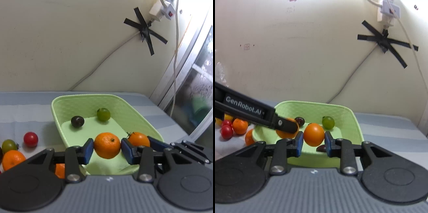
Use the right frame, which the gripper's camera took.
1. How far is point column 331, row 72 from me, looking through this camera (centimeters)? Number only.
36.0
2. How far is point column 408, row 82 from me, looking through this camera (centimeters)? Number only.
31.3
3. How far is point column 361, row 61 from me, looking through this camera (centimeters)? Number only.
32.9
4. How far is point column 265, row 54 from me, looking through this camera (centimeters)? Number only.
38.1
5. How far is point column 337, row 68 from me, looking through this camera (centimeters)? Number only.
35.2
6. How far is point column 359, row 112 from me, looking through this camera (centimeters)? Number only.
38.5
